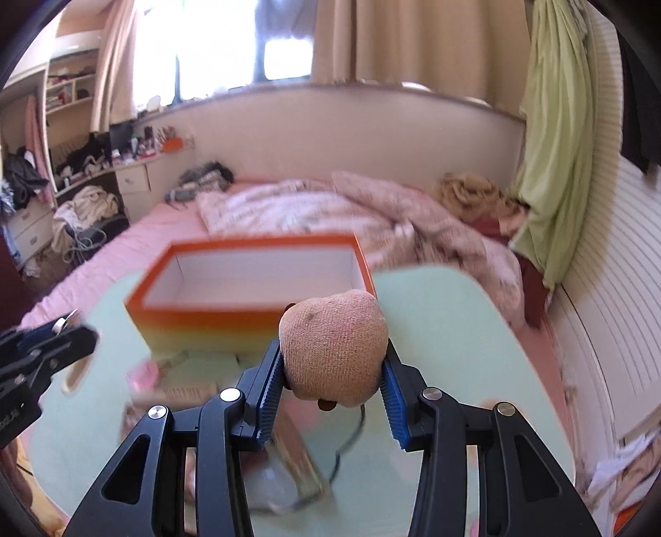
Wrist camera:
> Imagine someone sliding the orange box @ (223, 295) over to the tan knitted plush toy @ (334, 340). Right or left, in the image?
1) right
2) left
1
> Considering only width, is the tan knitted plush toy @ (334, 340) too wide to pass between fingers opened to 20mm?
1) Yes
2) No
1
> When the orange box @ (223, 295) is moved over to the tan knitted plush toy @ (334, 340), does it end up farther from the camera or closer to it?
1) closer
2) farther
1
